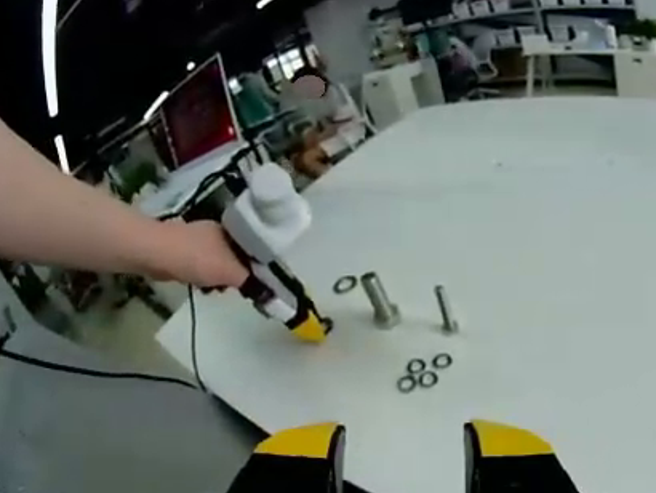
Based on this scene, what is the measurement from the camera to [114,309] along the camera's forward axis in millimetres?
3210

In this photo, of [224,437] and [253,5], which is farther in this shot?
[253,5]

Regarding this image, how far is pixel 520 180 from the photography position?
0.507m

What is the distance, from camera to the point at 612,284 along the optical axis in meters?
0.265

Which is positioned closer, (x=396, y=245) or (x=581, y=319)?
(x=581, y=319)

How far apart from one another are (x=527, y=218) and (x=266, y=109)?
207.5 cm

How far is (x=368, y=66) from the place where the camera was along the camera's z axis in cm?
489.9

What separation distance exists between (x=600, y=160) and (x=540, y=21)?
16.018 ft

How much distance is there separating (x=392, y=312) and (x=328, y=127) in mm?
2280

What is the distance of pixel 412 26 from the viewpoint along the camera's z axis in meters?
3.681

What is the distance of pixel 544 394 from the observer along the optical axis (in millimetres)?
218

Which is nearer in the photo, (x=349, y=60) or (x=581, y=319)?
(x=581, y=319)

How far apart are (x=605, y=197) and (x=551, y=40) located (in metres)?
5.008

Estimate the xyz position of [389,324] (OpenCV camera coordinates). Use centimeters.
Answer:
(6.8, 8.7, 36.9)

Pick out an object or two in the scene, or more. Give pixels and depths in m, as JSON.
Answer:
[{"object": "bolt", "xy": [381, 296], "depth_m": 0.357}]

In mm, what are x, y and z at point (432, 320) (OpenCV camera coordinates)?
(112, 80, 347)

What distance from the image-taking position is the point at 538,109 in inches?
31.27

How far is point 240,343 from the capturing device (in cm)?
46.3
